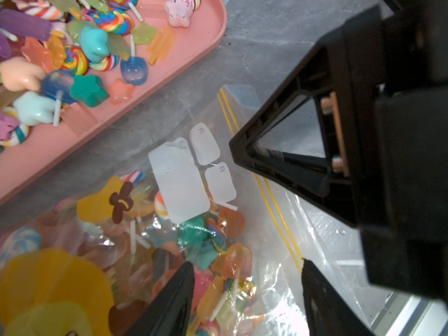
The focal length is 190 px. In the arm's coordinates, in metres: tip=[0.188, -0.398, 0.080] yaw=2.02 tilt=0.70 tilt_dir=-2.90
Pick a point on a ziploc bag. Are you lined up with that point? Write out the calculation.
Ziploc bag: pixel (77, 271)
Spot straight below the gripper: (239, 252)
Error right in the picture: about -0.091 m
Error up in the picture: about -0.002 m
Picture right, in the arm's axes = (cos(yaw), sin(yaw)) = (cos(2.02), sin(2.02)) = (-0.434, 0.901)
Picture up, in the arm's axes = (-sin(yaw), cos(yaw)) = (-0.901, -0.434)
Move = error right * picture right + error up * picture up = -0.091 * (-0.434, 0.901) + (-0.002) * (-0.901, -0.434) = (0.041, -0.081) m
Goal = tip + move = (0.188, -0.398) + (0.041, -0.081) = (0.229, -0.479) m
Distance to move = sqrt(0.041^2 + (-0.081)^2) = 0.091 m
Lined up (within 0.02 m)? 0.091 >= 0.02, so no
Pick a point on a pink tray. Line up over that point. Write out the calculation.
Pink tray: pixel (24, 161)
Spot straight below the gripper: (239, 252)
Error right in the picture: about -0.156 m
Error up in the picture: about 0.061 m
Picture right, in the arm's axes = (cos(yaw), sin(yaw)) = (cos(2.02), sin(2.02)) = (-0.434, 0.901)
Picture up, in the arm's axes = (-sin(yaw), cos(yaw)) = (-0.901, -0.434)
Move = error right * picture right + error up * picture up = -0.156 * (-0.434, 0.901) + 0.061 * (-0.901, -0.434) = (0.013, -0.167) m
Goal = tip + move = (0.188, -0.398) + (0.013, -0.167) = (0.201, -0.565) m
Distance to move = sqrt(0.013^2 + (-0.167)^2) = 0.168 m
Lined up before moving (within 0.02 m)? 0.168 >= 0.02, so no
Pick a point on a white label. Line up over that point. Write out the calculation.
White label: pixel (222, 188)
Spot straight below the gripper: (239, 252)
Error right in the picture: about -0.014 m
Error up in the picture: about 0.043 m
Picture right, in the arm's axes = (cos(yaw), sin(yaw)) = (cos(2.02), sin(2.02)) = (-0.434, 0.901)
Picture up, in the arm's axes = (-sin(yaw), cos(yaw)) = (-0.901, -0.434)
Move = error right * picture right + error up * picture up = -0.014 * (-0.434, 0.901) + 0.043 * (-0.901, -0.434) = (-0.033, -0.031) m
Goal = tip + move = (0.188, -0.398) + (-0.033, -0.031) = (0.155, -0.429) m
Distance to move = sqrt((-0.033)^2 + (-0.031)^2) = 0.045 m
Lined up before moving (within 0.02 m)? 0.045 >= 0.02, so no
